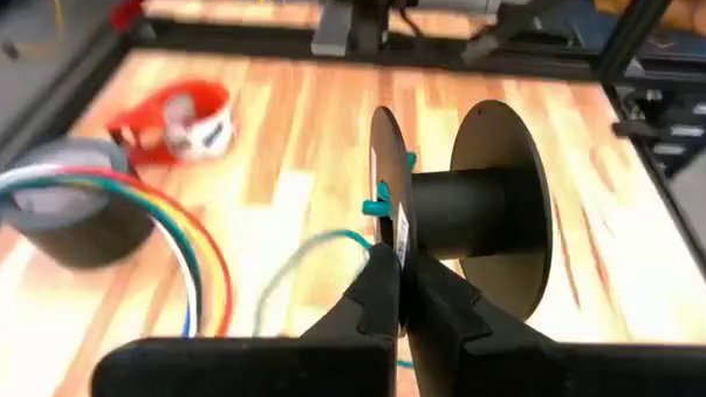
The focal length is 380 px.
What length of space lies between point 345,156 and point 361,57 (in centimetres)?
19.5

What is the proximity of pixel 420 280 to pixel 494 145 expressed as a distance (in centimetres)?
5.5

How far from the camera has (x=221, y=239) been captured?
1.270 ft

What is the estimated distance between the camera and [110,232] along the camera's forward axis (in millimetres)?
339

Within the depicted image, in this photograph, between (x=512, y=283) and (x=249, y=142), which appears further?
(x=249, y=142)

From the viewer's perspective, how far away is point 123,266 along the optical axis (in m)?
0.366

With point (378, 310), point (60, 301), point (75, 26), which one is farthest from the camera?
point (75, 26)

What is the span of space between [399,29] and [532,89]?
228mm

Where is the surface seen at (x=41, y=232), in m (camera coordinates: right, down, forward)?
(-0.253, 0.028, 0.308)

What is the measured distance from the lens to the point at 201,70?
0.561 metres

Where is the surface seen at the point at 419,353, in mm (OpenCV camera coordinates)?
(15, 34, 83)

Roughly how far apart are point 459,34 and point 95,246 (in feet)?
1.966

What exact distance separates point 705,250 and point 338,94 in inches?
18.29

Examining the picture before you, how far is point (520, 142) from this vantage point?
0.335 feet

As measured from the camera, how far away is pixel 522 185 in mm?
100

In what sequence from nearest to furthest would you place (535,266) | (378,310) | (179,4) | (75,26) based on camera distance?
1. (378,310)
2. (535,266)
3. (179,4)
4. (75,26)

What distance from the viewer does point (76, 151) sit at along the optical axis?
0.359 m

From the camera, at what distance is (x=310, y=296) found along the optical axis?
35.3cm

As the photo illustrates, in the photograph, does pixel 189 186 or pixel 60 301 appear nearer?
pixel 60 301

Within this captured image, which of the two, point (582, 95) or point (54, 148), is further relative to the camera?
point (582, 95)

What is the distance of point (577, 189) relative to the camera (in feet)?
1.450

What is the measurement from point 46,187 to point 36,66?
7.132 feet

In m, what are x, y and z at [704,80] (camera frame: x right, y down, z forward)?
(0.522, -0.176, 0.551)
